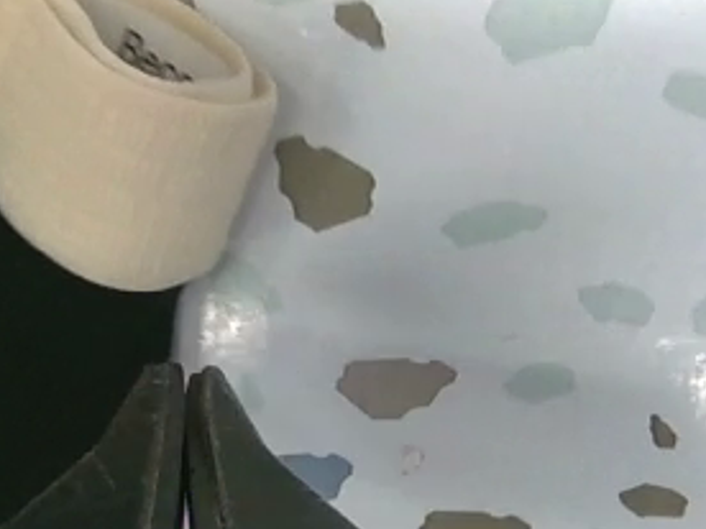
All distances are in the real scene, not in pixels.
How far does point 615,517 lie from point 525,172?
0.06 metres

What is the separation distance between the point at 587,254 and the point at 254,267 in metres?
0.06

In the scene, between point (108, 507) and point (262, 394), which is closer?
point (108, 507)

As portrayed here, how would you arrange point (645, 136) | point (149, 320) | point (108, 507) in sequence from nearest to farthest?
point (108, 507), point (645, 136), point (149, 320)

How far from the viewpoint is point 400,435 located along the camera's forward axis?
187 millimetres

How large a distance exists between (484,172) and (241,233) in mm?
45

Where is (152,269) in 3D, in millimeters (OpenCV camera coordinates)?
(-33, 1, 161)

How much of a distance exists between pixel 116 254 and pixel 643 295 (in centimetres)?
8.7

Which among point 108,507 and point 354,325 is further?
point 354,325

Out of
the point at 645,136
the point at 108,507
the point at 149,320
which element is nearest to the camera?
the point at 108,507

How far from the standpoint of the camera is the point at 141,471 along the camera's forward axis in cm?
9.9

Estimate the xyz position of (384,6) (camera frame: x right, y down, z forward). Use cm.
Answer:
(0.5, -4.4, 17.3)

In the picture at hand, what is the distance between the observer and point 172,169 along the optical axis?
15.2cm

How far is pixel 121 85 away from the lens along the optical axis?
5.65 inches

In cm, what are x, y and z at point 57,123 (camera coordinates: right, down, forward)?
(-4.5, -2.2, 15.0)

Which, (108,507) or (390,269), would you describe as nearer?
(108,507)

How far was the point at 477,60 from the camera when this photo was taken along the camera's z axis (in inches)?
6.77

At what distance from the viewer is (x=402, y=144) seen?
0.18 metres

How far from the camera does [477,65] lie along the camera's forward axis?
0.564 ft

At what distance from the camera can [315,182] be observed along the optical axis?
0.595 ft

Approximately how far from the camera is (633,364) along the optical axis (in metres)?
0.18

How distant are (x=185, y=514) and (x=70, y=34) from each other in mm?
81

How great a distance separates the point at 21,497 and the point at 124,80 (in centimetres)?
10.1
